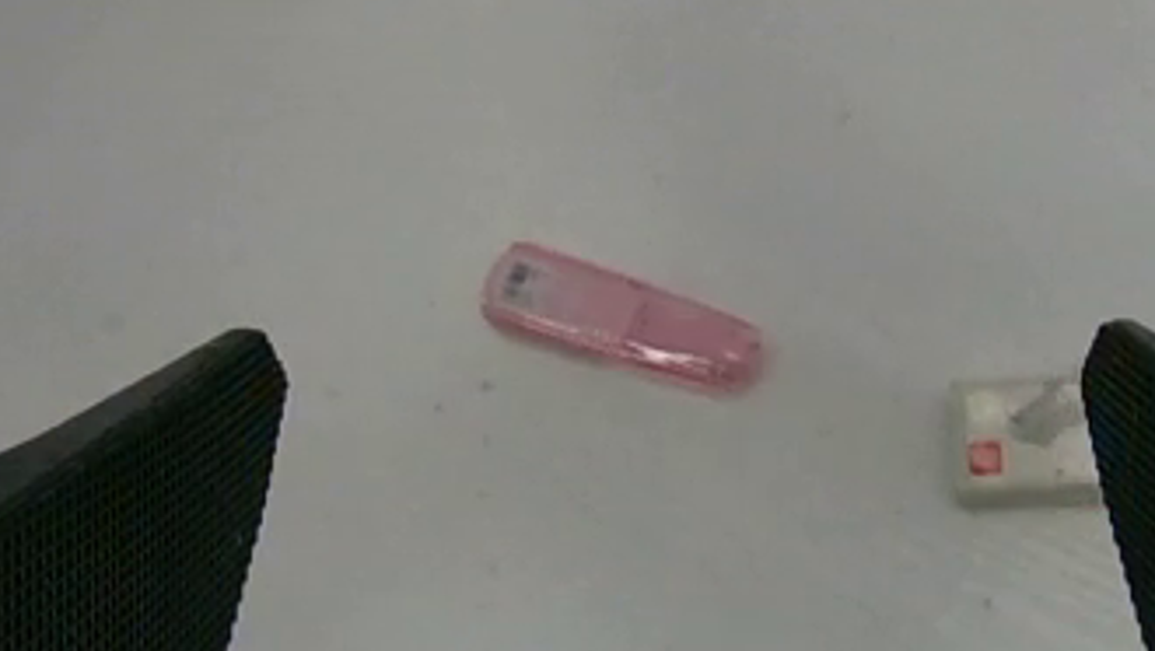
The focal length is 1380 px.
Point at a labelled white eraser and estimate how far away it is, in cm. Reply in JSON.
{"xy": [1020, 442], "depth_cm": 35.1}
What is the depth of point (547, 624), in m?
0.376
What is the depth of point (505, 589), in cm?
38.3
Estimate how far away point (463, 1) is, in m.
0.470
